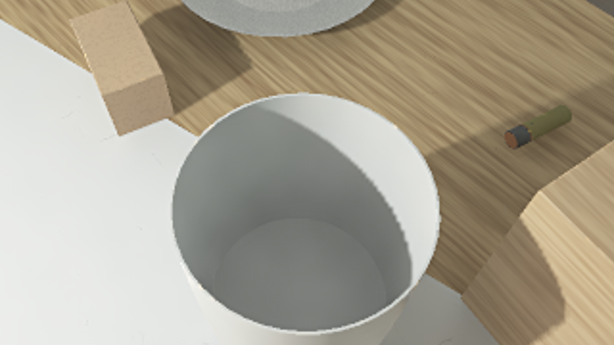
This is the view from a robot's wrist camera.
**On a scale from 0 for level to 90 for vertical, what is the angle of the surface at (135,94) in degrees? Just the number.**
89

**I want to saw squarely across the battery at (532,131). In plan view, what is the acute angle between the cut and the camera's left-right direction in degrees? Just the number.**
58

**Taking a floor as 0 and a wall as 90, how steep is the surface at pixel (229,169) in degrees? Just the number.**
89

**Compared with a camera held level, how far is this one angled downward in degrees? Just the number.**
60

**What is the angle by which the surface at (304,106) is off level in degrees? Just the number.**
89

